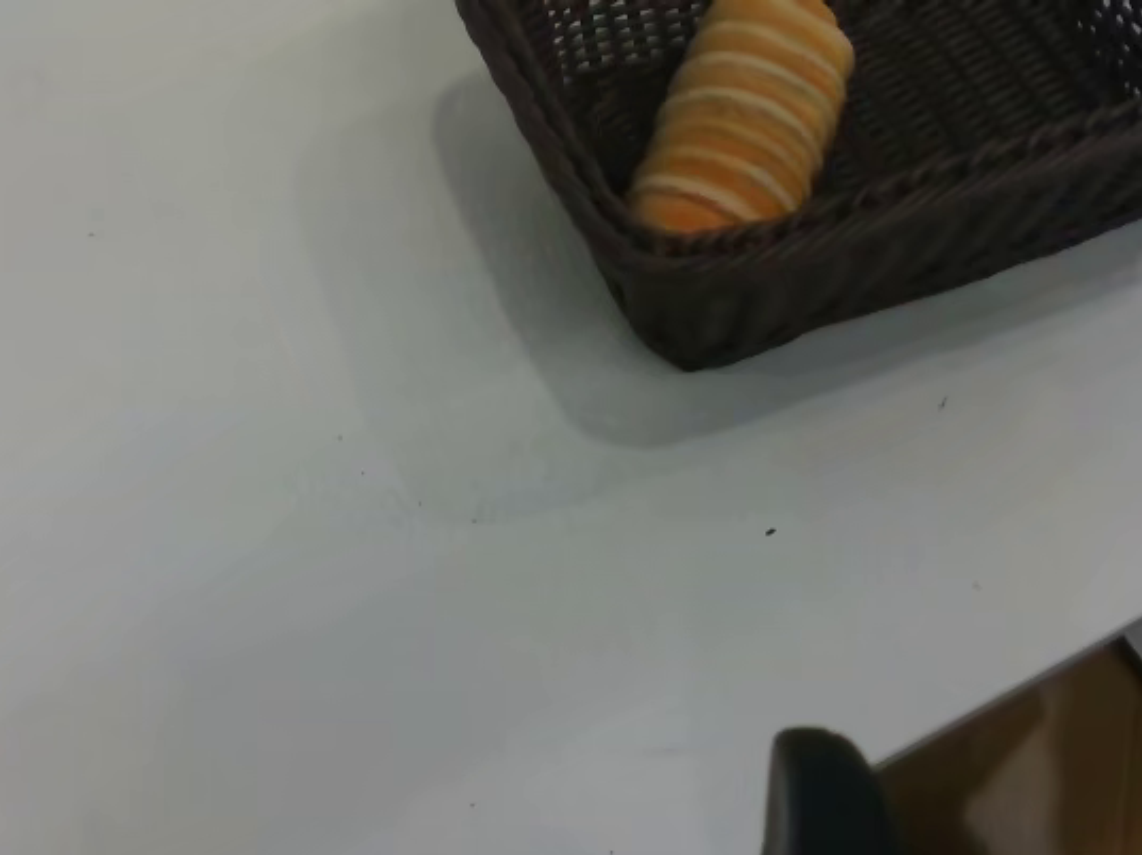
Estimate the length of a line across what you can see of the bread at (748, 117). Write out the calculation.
Real size ≈ 6.3 cm
Endpoints: (669, 86), (825, 148)
Size in pixels = √((825 − 669)² + (148 − 86)²) = 168 px
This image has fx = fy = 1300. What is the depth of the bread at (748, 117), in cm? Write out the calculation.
Distance from the camera = focal length × real size ÷ size in pixels = 1300 × 6.3 ÷ 168 = 48.8 cm
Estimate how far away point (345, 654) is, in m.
0.445
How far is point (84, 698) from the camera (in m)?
0.439
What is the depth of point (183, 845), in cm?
41.7
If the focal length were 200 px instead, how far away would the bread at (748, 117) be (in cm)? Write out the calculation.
Distance from the camera = focal length × real size ÷ size in pixels = 200 × 6.3 ÷ 168 = 7.5 cm
